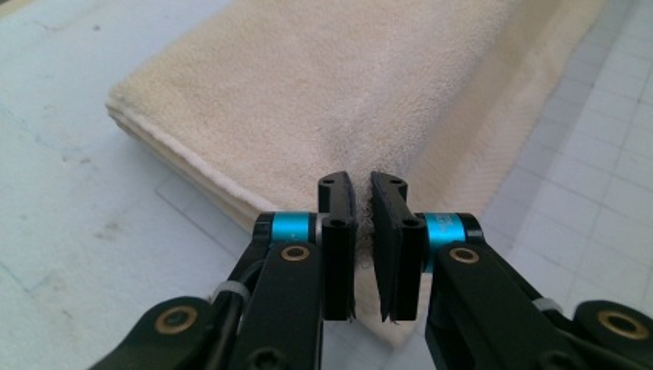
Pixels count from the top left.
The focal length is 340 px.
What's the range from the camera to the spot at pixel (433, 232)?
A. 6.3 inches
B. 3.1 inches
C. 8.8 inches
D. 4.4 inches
B. 3.1 inches

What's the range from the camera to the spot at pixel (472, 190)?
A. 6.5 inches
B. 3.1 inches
A. 6.5 inches

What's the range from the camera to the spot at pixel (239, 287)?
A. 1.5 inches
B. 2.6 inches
B. 2.6 inches

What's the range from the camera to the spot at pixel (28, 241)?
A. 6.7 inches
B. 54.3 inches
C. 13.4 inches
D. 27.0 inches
A. 6.7 inches

